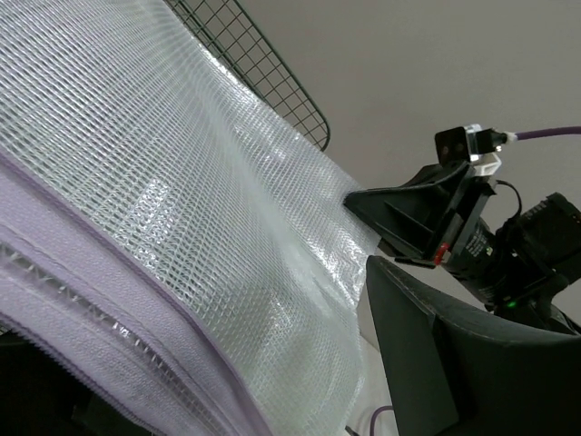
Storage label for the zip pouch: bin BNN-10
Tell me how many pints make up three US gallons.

Three US gallons make up 24 US pints.

what depth is the surface at x=439, y=104 at

42.5 cm

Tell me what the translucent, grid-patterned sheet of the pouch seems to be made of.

It seems to be made of mesh-reinforced plastic.

I wonder if the pouch @ x=182, y=182 is further away from the camera than the surface at x=516, y=16.

No

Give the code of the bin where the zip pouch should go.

BNN-10

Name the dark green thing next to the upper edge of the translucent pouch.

A wire grid with a rounded corner.

Compare the surface at x=369, y=311 with the surface at x=317, y=104: which one is closer to the camera?

The surface at x=317, y=104

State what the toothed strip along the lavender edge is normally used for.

It is a zipper, used for opening and closing the pouch.

